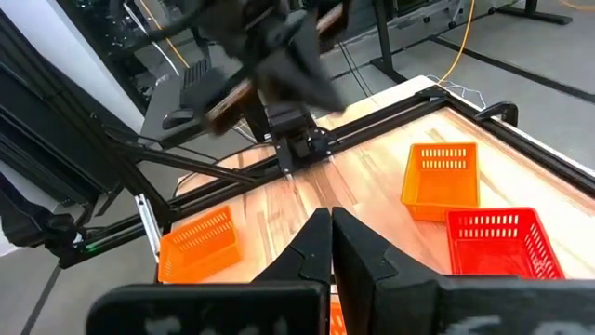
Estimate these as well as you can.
Query: Give an estimate of the distance between pixel (540, 248) and pixel (191, 240).
A. 14 centimeters
B. 29 centimeters
C. 120 centimeters
D. 59 centimeters
Result: D.
Query: Which has the lower depth value, pixel (83, 269) or pixel (415, 60)?
A. pixel (415, 60)
B. pixel (83, 269)
Result: B.
Query: How far would I have to move to get from pixel (53, 44) to pixel (429, 206) in a straight line?
A. 176 centimeters
B. 349 centimeters
Result: B.
Query: How far away from the viewer does pixel (540, 248) sit?
A. 37 centimeters
B. 63 centimeters
Result: A.
